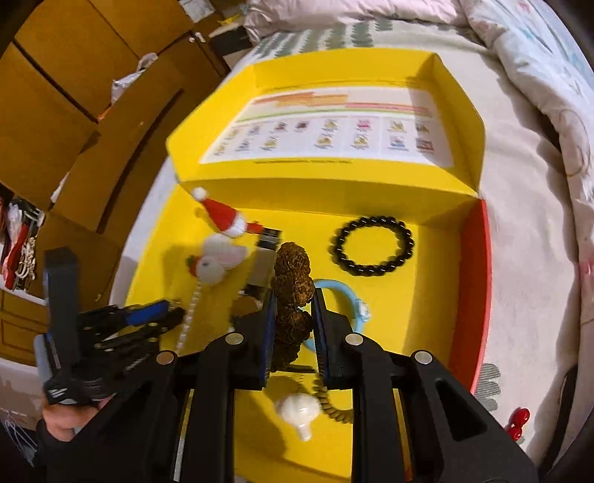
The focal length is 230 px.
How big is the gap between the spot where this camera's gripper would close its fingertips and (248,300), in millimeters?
89

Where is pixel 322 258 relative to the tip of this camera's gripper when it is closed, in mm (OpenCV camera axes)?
(26, -19, 81)

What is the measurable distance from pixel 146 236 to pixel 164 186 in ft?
0.323

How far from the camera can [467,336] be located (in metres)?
0.117

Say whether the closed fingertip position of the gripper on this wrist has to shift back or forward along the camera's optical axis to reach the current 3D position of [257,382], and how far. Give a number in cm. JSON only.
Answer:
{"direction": "back", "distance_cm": 6.7}

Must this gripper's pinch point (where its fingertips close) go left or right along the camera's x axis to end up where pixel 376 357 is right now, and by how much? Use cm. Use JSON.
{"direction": "right", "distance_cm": 2.6}

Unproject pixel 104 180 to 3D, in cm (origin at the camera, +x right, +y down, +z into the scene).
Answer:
(-71.0, -21.8, 62.9)

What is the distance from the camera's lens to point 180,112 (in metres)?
0.925

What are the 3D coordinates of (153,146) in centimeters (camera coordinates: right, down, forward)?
(-63.3, -41.9, 84.6)

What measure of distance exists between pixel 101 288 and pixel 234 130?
3.527 ft

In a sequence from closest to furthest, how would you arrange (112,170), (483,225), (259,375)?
(259,375) < (483,225) < (112,170)

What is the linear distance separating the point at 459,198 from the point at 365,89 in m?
0.213

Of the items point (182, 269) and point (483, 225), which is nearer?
point (483, 225)

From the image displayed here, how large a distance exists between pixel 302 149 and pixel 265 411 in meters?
0.249

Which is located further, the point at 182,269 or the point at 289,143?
the point at 182,269

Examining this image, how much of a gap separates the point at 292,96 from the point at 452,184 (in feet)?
0.863

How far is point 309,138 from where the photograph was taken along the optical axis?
22.2 centimetres

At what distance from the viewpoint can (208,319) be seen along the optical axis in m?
0.219

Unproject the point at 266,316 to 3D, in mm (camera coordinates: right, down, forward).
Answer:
(-11, 33, 94)

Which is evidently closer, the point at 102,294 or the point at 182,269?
the point at 182,269

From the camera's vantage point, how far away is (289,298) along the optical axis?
0.359 ft

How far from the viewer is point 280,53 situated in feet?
1.379

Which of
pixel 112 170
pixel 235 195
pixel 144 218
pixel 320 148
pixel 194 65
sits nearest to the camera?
pixel 320 148

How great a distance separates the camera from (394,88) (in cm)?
24.9

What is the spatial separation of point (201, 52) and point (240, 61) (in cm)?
90.1

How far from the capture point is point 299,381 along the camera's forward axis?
0.166 meters

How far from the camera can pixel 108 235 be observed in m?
0.729
